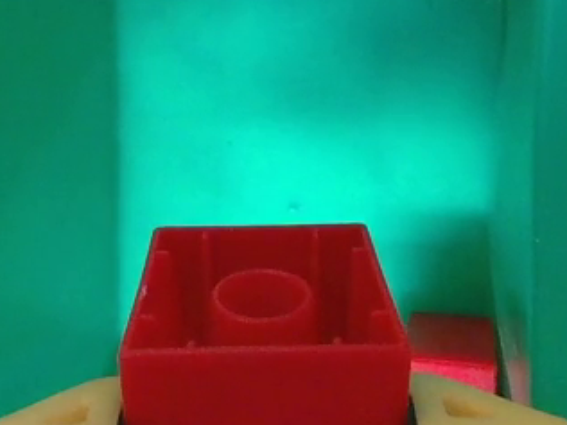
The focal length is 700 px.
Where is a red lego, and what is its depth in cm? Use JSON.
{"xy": [291, 418], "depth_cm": 7.6}
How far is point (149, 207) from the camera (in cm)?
18.8
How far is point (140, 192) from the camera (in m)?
0.188
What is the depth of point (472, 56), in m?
0.161
